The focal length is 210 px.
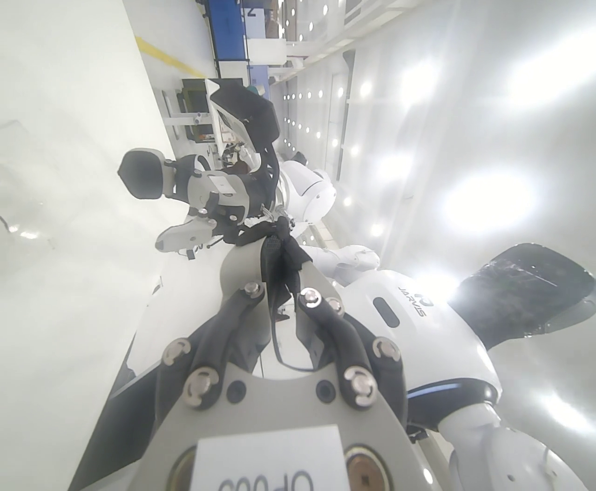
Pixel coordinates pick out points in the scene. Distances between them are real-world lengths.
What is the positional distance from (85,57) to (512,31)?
14.827ft

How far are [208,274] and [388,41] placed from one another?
18.079 feet

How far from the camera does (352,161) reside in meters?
5.517

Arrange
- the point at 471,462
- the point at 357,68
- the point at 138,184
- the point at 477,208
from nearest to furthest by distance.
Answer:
the point at 138,184 → the point at 471,462 → the point at 477,208 → the point at 357,68

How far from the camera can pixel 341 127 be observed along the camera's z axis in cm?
567.6

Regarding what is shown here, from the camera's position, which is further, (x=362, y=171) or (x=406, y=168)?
(x=362, y=171)

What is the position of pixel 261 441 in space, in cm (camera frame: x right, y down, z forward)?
(-0.6, 4.8, 5.1)

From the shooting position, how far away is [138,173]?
23.5 centimetres

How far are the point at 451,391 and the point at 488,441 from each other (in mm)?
63

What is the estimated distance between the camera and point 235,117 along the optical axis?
175mm

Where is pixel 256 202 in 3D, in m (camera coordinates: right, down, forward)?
(-0.039, -0.054, 0.269)

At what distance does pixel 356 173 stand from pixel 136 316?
5801 mm

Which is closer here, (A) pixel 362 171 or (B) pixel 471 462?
(B) pixel 471 462

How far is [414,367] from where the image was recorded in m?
0.349

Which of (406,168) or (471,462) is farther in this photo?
(406,168)

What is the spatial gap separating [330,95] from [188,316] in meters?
6.528

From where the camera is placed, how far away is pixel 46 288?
0.782 feet

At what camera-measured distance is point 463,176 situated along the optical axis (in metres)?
3.298

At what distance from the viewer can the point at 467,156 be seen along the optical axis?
10.547ft

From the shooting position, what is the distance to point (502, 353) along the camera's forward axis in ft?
8.579

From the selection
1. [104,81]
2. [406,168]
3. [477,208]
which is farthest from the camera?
[406,168]

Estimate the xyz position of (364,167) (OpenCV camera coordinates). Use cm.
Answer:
(192.8, -188.3, 512.3)

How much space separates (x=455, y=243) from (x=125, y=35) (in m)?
4.513
